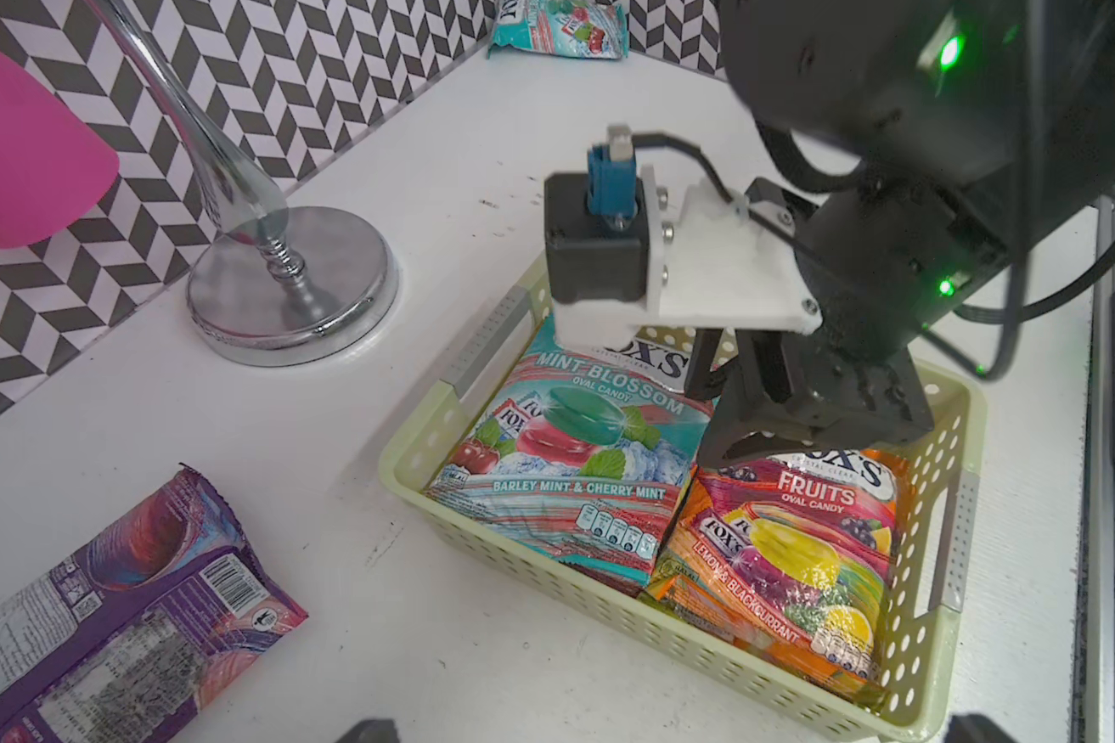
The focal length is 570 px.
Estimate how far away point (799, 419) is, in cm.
20.4
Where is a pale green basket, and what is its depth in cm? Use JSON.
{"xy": [920, 638], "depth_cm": 27.4}
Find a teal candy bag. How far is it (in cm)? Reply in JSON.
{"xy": [547, 22], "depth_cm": 62.8}
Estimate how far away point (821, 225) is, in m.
0.20
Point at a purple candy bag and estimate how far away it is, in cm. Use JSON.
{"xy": [43, 705], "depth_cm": 28.5}
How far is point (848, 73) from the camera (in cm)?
10.6
